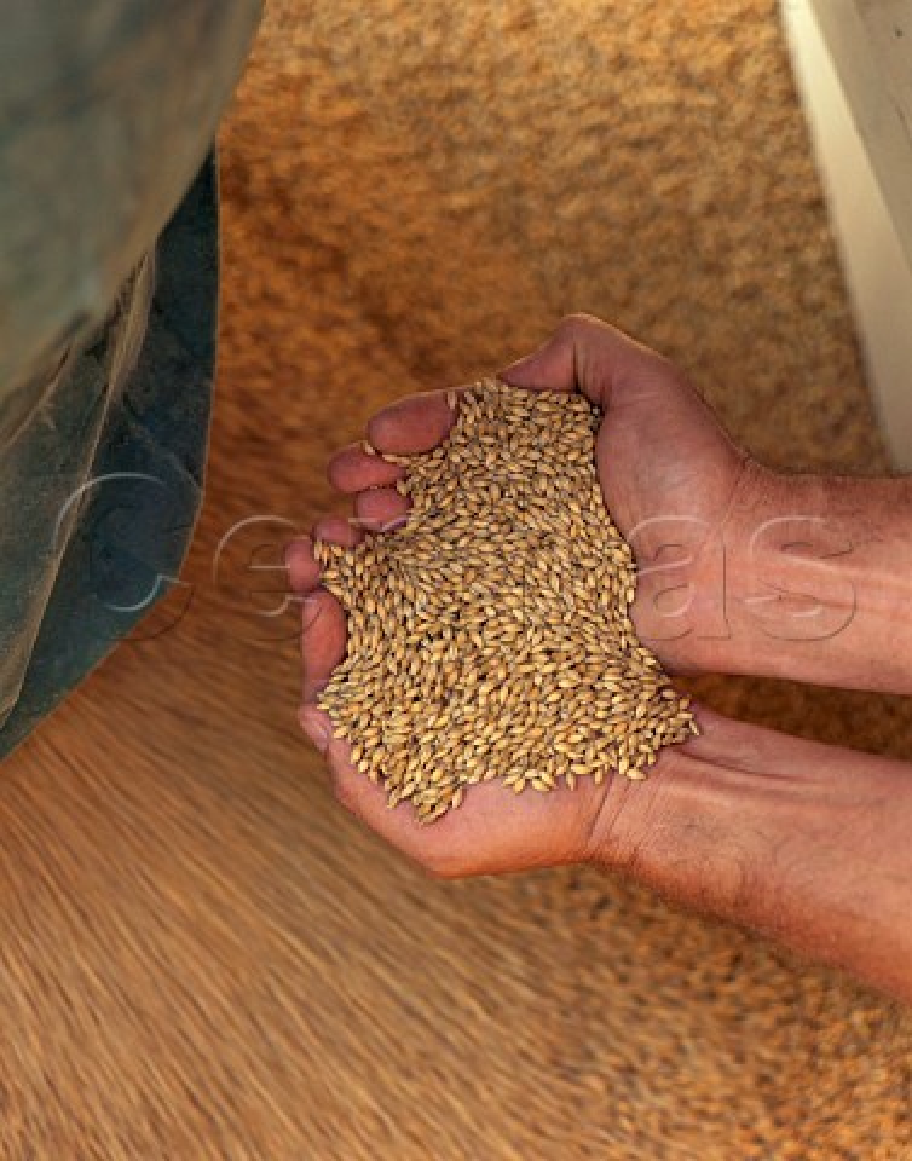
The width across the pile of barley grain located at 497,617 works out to 5 in.
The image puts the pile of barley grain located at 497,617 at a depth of 35 in.
